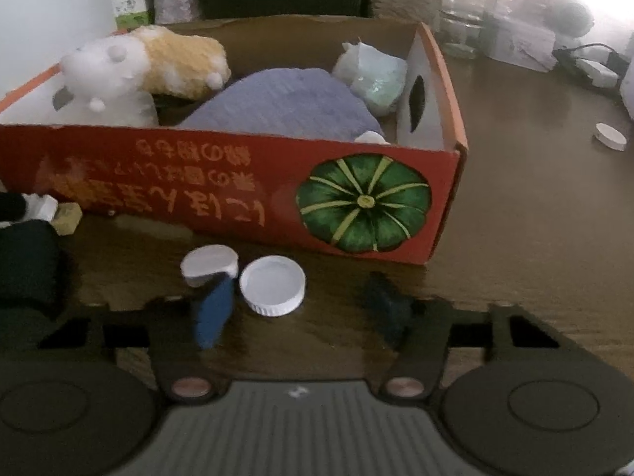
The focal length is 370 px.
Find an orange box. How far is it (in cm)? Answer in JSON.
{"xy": [335, 197], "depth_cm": 15.9}
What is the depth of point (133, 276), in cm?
18.0
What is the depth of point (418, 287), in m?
0.17
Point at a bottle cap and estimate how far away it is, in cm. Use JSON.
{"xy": [273, 281], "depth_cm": 16.7}
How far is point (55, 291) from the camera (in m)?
0.15
